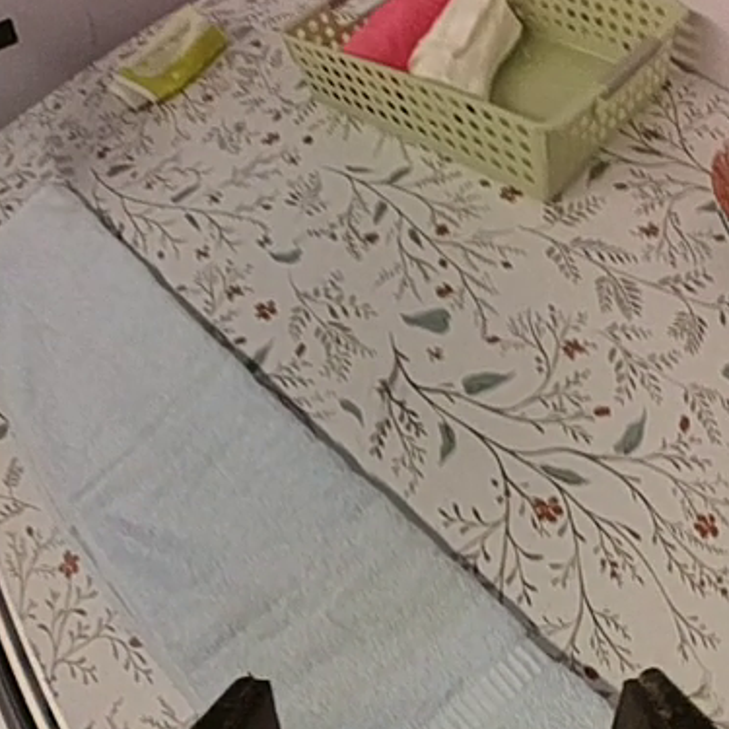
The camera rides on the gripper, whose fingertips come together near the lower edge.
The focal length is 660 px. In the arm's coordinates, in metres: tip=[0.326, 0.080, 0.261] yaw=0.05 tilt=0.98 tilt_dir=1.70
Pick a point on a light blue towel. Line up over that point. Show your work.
Light blue towel: pixel (257, 558)
Going straight down, the gripper lands at: (515, 717)
Gap right in the picture ~ -0.147 m
Gap up in the picture ~ 0.093 m
Picture right, in the arm's axes = (cos(yaw), sin(yaw)) = (cos(0.05), sin(0.05)) = (0.999, 0.050)
Picture up, in the arm's axes = (-sin(yaw), cos(yaw)) = (-0.050, 0.999)
Move = gap right * picture right + gap up * picture up = -0.147 * (0.999, 0.050) + 0.093 * (-0.050, 0.999) = (-0.152, 0.086) m
Target = tip + move = (0.326, 0.080) + (-0.152, 0.086) = (0.174, 0.166) m
Length of the move = sqrt((-0.152)**2 + 0.086**2) = 0.175 m
Lined up already (within 0.02 m)? 0.175 >= 0.02, so no
